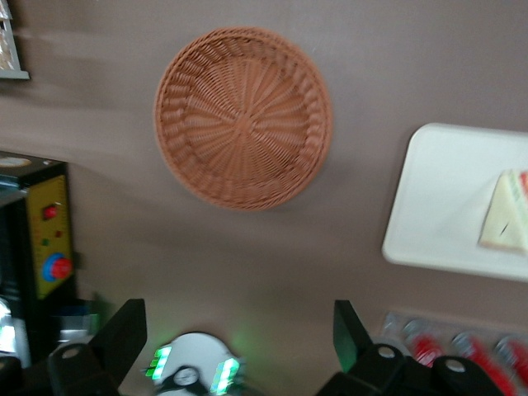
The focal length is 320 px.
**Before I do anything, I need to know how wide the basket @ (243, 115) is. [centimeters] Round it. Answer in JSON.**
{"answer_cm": 29}

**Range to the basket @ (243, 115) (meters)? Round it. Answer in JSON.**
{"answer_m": 0.56}

